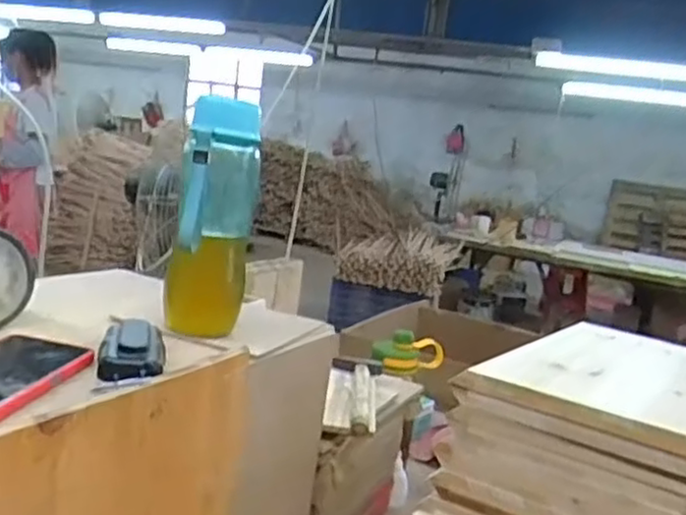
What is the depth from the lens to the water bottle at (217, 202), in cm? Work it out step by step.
Edge pixels: (231, 98), (196, 337)
Real size parallel to the image plane ≈ 23.6 cm
Size in the image = √((231 − 196)² + (337 − 98)²) = 242 px
Focal length ≈ 710 px
Distance = focal length × real size / size in the image = 710 × 23.6 / 242 = 69.2 cm
